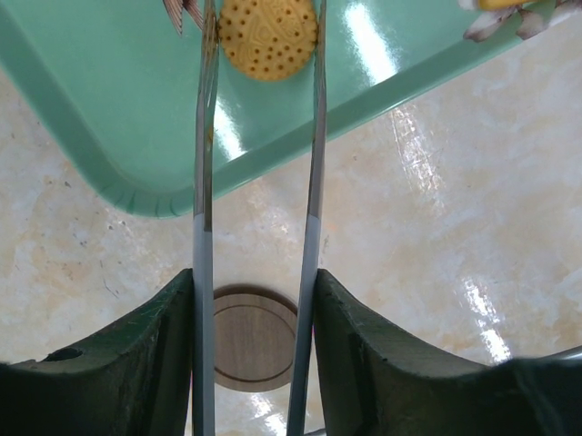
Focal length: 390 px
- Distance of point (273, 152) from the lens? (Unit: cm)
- roughly 21.9 cm
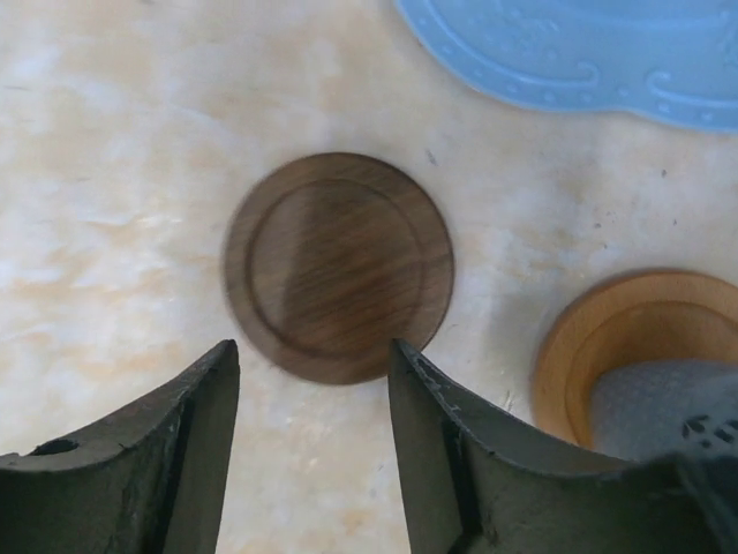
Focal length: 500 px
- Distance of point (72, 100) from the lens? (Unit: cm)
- roughly 19.6 cm
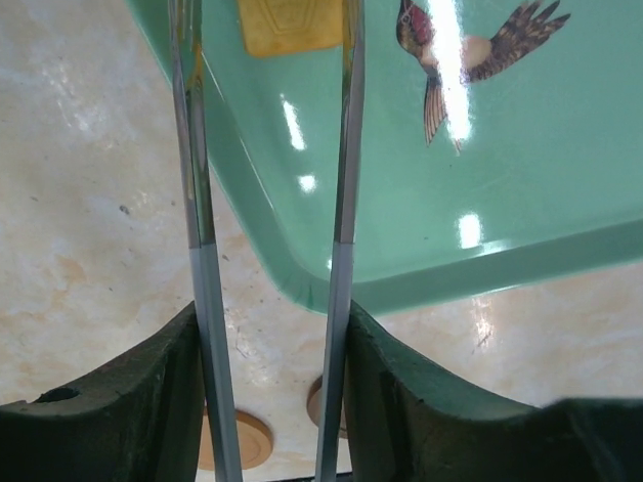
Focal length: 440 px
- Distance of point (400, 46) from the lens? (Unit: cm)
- roughly 16.7 cm
